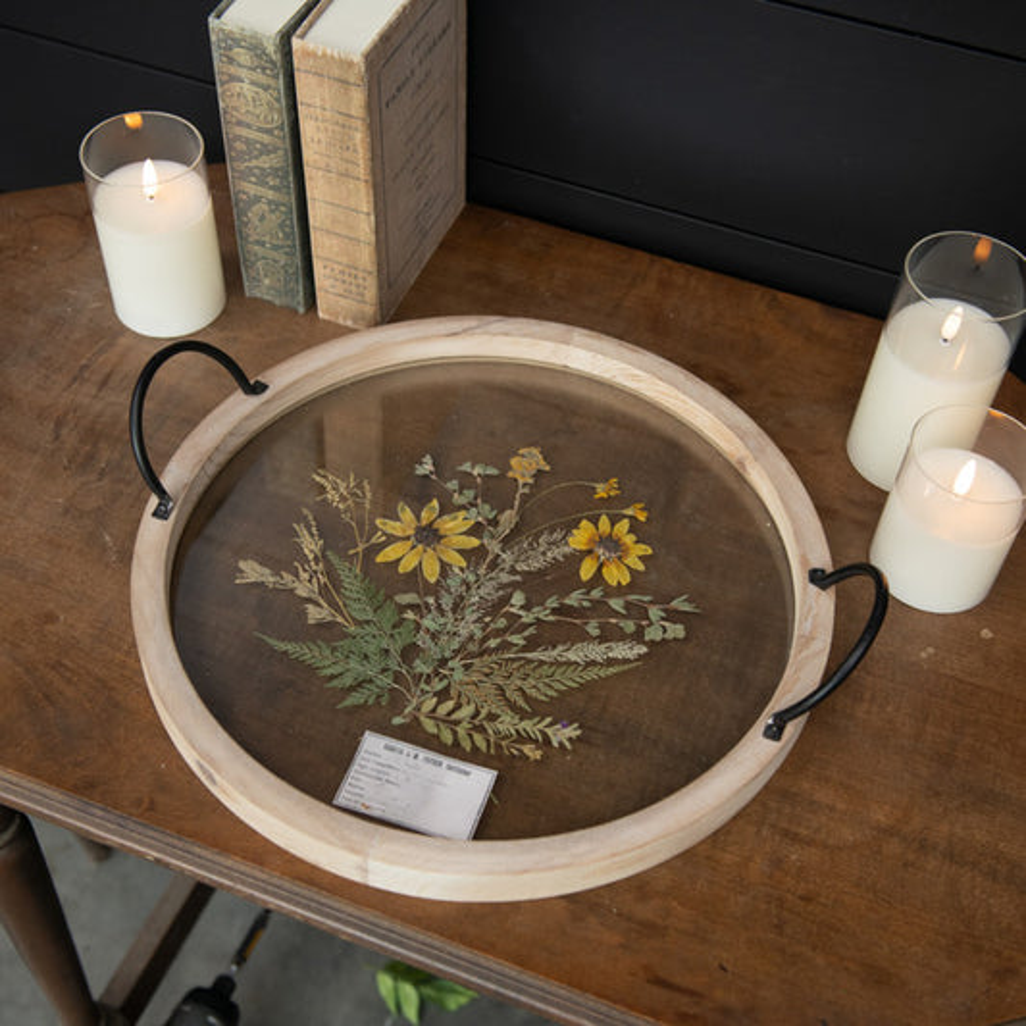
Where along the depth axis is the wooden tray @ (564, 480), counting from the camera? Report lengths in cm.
115.2 cm or so.
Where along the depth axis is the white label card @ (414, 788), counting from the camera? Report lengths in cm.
101.8 cm or so.
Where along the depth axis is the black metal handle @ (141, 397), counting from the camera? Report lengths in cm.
108.0 cm or so.
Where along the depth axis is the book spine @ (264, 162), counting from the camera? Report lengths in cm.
115.7 cm or so.
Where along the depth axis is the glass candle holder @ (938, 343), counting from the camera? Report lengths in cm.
111.4 cm or so.
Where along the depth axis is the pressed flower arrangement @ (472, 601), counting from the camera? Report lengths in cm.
109.1 cm or so.
